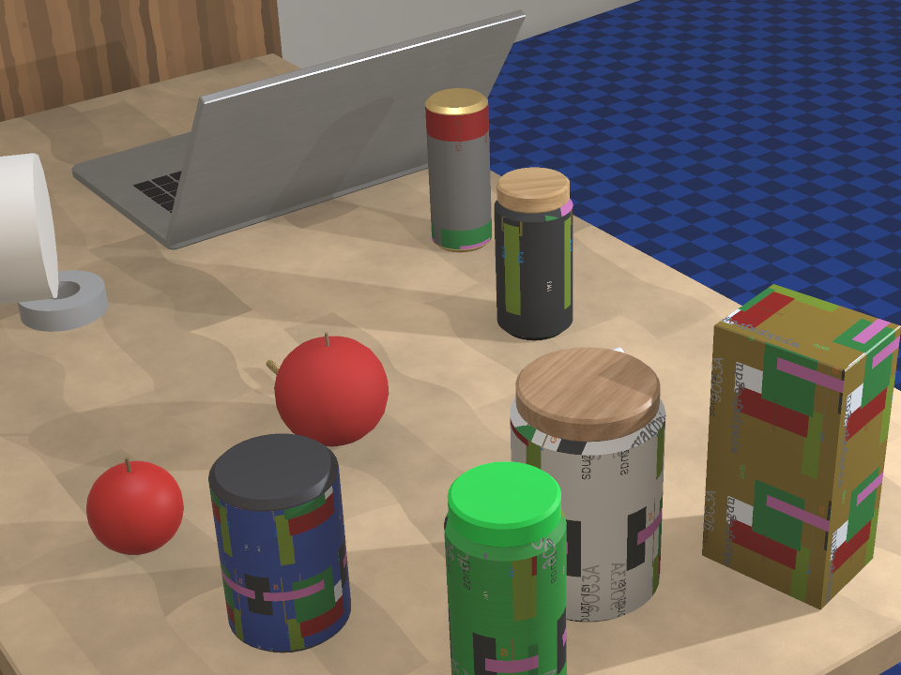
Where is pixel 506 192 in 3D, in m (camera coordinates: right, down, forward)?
(0.042, -0.108, 1.155)

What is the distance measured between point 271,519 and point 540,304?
394 millimetres

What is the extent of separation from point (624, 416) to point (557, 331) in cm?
35.8

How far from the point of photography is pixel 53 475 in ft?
3.52

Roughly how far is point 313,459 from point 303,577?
6.6cm

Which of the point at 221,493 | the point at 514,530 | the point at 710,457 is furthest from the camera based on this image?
the point at 710,457

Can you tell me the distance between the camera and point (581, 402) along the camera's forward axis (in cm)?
86.2

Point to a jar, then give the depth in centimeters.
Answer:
[506,572], 77.9 centimeters

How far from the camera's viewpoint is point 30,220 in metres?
0.97

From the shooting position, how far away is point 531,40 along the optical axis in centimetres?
444.5

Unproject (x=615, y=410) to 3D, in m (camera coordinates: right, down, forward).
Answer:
(0.091, 0.040, 0.854)

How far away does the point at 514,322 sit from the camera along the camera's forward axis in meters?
1.20

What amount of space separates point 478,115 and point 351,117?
0.12 metres

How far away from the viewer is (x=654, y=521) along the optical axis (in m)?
0.90

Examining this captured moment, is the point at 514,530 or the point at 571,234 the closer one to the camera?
the point at 514,530

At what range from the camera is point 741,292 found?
121.62 inches

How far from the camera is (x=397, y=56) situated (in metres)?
1.30

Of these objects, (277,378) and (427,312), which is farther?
(427,312)
